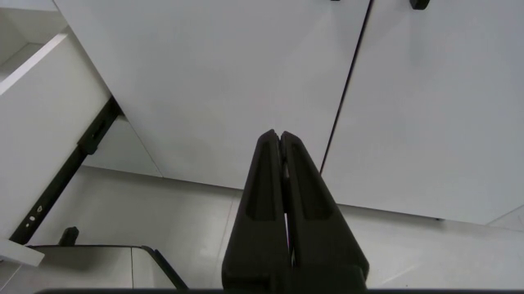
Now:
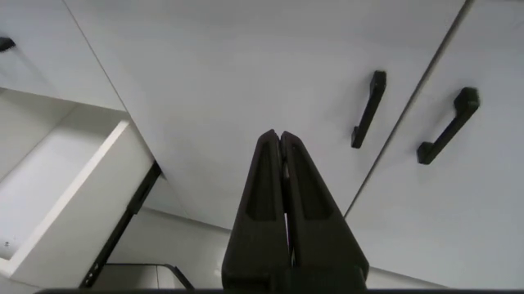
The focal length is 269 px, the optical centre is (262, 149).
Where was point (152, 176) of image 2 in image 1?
[109, 112]
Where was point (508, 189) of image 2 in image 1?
[522, 44]
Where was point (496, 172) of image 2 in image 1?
[509, 14]
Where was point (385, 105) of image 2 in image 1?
out of view
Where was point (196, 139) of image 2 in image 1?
[148, 42]
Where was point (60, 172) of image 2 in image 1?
out of view
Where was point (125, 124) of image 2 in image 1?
[63, 36]
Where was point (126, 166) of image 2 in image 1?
[70, 91]
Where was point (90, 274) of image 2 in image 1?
[31, 217]
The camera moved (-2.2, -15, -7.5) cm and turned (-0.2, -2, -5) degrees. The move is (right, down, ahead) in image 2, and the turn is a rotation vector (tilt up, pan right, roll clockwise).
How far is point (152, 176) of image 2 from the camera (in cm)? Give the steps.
Same point in image 1: (109, 112)
Lens distortion: small
Without the rotation = (109, 112) rotated by (0.2, 2, 5) degrees = (125, 99)
Disparity in y = 99 - 176 = -77 px
Pixels from centre = 99 - 149 = -50 px
Depth = (focal length · move down - pixels from centre · move ahead) / disparity = (269 · (-15) - (-50) · (-7.5)) / (-77) = (-4035 - 375) / (-77) = -4410 / (-77) = 57.3 cm
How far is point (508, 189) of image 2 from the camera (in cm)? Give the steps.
Same point in image 1: (522, 44)
Lens distortion: small
Without the rotation = (522, 44) rotated by (0.2, 2, 5) degrees = (550, 63)
Disparity in y = 63 - 189 = -126 px
Pixels from centre = 63 - 149 = -86 px
Depth = (focal length · move down - pixels from centre · move ahead) / disparity = (269 · (-15) - (-86) · (-7.5)) / (-126) = (-4035 - 645) / (-126) = -4680 / (-126) = 37.1 cm
